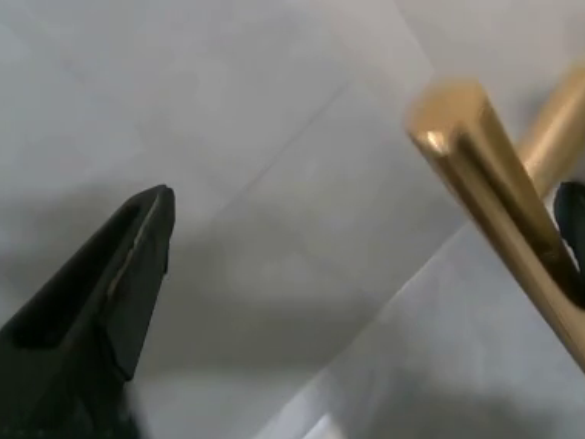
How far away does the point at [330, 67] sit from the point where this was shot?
~58.1 centimetres
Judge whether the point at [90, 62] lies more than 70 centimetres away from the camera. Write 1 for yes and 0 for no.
0
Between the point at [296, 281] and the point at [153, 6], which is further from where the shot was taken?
the point at [296, 281]
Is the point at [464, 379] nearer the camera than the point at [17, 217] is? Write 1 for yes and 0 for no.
0
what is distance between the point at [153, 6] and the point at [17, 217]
~27.0 centimetres
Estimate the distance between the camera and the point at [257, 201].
~65.2 centimetres
